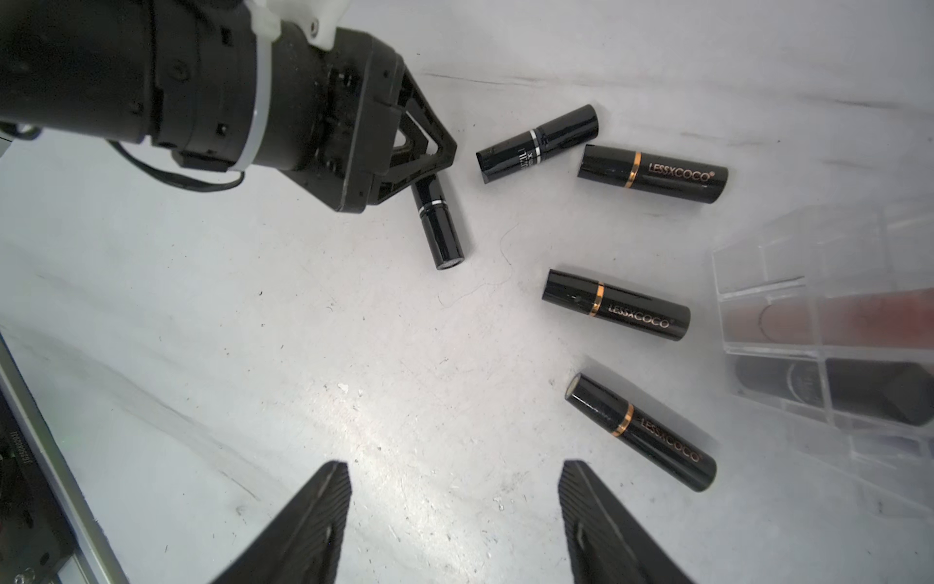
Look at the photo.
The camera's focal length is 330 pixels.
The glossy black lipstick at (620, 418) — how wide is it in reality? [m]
0.019 meters
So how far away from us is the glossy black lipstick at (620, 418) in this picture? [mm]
180 millimeters
